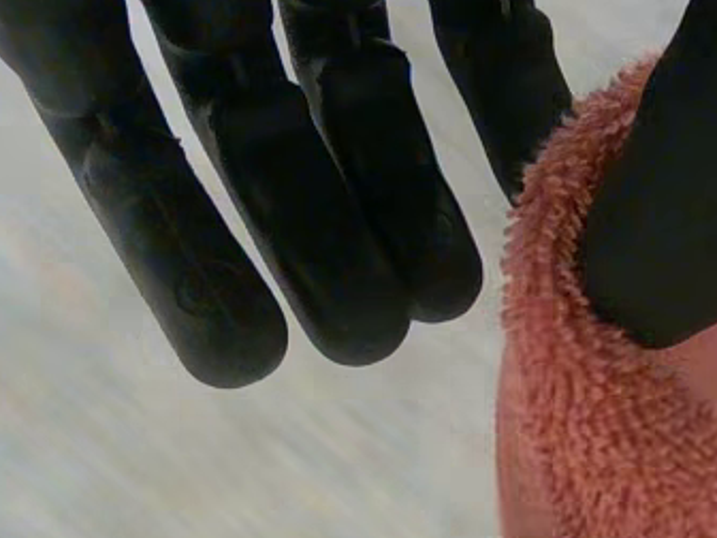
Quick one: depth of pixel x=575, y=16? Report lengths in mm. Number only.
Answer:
698
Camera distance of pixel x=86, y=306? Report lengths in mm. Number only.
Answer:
655
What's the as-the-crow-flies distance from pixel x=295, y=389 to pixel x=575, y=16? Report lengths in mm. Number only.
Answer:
378
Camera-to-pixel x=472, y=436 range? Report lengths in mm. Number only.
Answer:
646
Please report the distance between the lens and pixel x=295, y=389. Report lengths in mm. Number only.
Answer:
649
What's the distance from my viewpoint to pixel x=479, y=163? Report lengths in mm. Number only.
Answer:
679
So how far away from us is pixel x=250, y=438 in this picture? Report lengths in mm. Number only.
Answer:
642
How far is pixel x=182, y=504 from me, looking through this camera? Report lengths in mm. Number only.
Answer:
633
